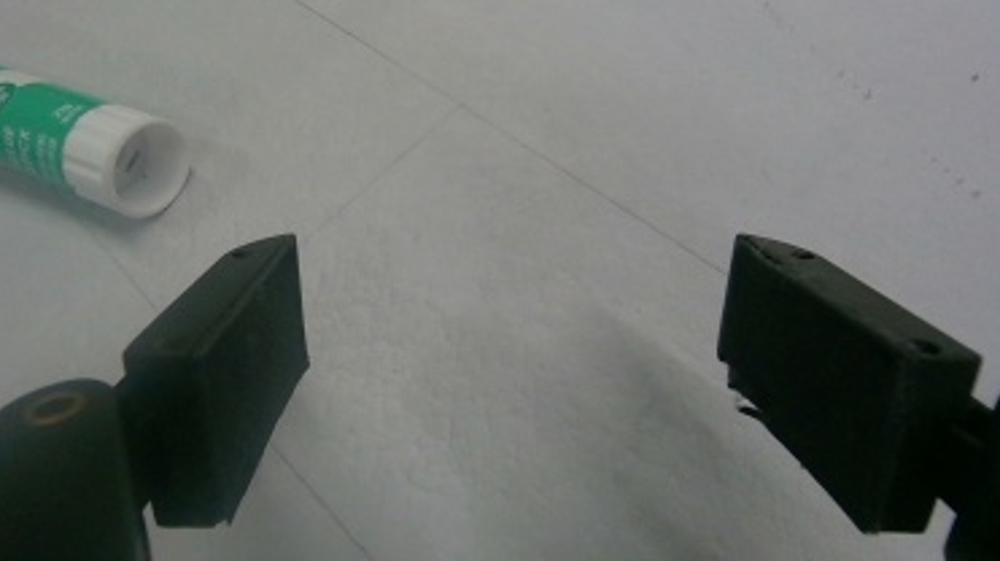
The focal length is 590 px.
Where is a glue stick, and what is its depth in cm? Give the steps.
Pixel: (98, 149)
Opposite edges: (14, 168), (46, 85)
Size in pixels = √((46 - 14)² + (168 - 85)²) = 89 px
Actual size ≈ 2.2 cm
Depth = focal length × actual size / size in pixels = 590 × 2.2 / 89 = 14.6 cm
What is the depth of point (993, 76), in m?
0.164
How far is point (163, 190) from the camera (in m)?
0.150
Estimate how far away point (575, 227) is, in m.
0.146
